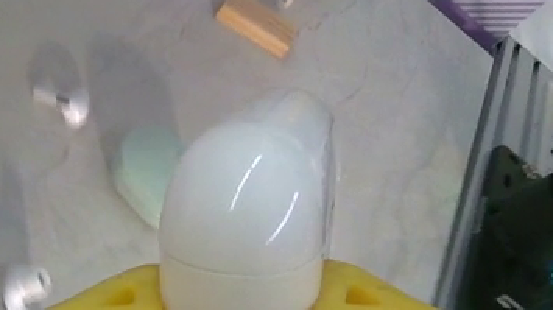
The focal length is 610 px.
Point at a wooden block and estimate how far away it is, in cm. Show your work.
Location: (245, 14)
Edges: (225, 2), (292, 44)
Apparent size = √((292 − 225)² + (44 − 2)²) = 79 px
Physical size ≈ 6.0 cm
Distance = focal length × physical size ÷ apparent size = 610 × 6.0 ÷ 79 = 46.3 cm
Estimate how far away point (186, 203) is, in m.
0.074
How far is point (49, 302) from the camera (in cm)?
28.0
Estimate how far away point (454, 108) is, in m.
0.559
